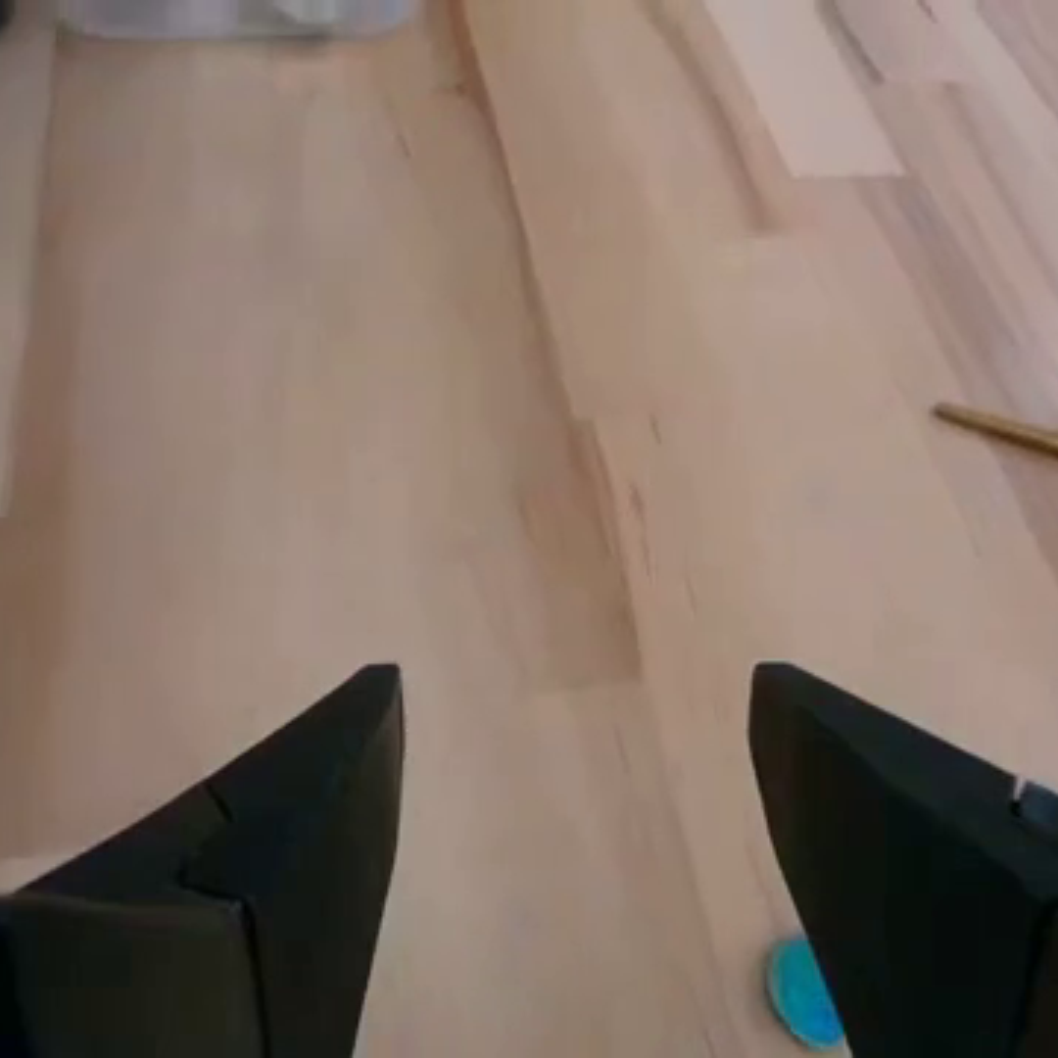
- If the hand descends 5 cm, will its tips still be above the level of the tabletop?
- Yes
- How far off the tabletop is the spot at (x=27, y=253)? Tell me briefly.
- Its height is 0.0 cm.
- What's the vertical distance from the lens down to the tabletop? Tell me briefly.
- It's 19.6 cm up.
